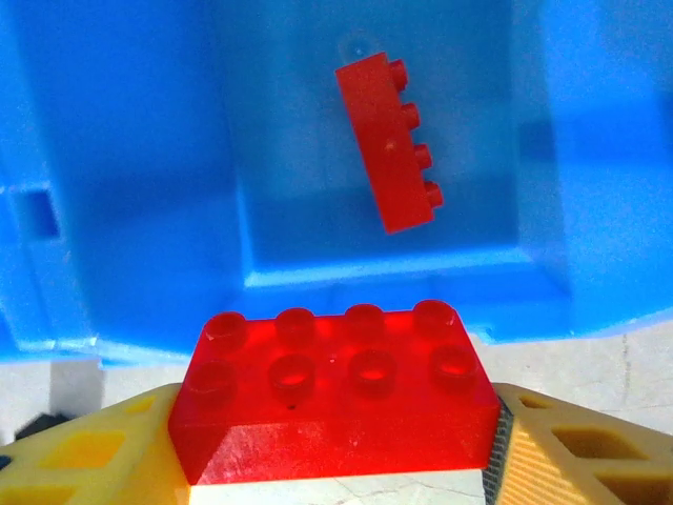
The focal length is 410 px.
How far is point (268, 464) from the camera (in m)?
0.081
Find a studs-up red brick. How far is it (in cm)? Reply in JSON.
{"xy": [298, 395], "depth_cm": 8.0}
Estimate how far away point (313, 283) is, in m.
0.199
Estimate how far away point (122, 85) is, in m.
0.120
